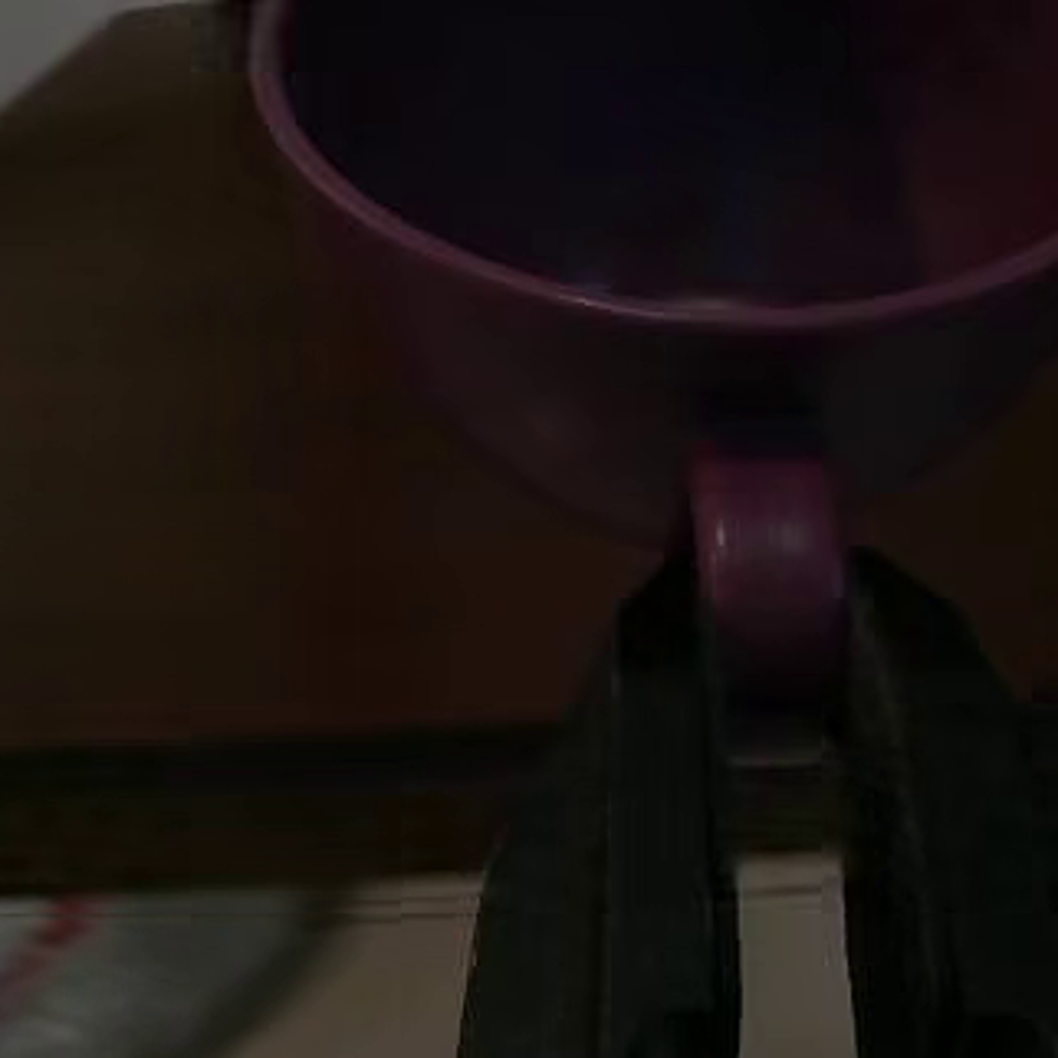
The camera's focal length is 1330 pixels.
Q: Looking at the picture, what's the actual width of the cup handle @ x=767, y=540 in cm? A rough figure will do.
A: 1
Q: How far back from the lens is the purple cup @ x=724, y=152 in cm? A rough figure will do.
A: 17
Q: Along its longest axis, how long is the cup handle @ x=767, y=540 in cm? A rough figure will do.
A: 2
